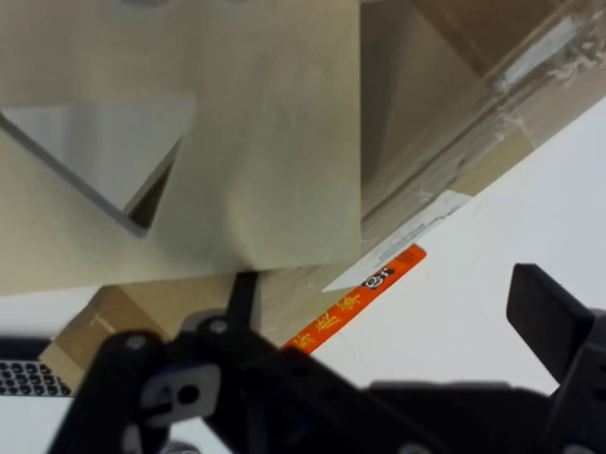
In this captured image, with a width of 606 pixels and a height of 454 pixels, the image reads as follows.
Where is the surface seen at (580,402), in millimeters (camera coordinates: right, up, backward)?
(49, -31, -82)

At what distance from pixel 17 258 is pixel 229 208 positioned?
6.3cm

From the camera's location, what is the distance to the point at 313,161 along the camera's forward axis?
0.419 ft

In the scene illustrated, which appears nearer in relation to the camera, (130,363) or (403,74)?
(130,363)

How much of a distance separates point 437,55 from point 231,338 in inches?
3.55

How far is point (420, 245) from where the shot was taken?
1.048 ft

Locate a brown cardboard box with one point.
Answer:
[495, 120]

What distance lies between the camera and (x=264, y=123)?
0.392 feet

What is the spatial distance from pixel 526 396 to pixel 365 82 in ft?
0.280

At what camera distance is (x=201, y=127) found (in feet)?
0.389

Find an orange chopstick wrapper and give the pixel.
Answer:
(355, 297)

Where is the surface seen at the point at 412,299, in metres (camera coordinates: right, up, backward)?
(0.083, -0.055, -0.353)

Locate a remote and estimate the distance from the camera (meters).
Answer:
[9,375], 0.354 meters

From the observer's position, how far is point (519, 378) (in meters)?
0.425

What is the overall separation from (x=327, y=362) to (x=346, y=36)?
326mm

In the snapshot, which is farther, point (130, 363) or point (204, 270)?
point (204, 270)

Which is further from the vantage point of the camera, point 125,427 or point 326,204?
point 326,204

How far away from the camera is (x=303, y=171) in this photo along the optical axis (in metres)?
0.129

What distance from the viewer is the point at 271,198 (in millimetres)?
133

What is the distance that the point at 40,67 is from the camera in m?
0.105
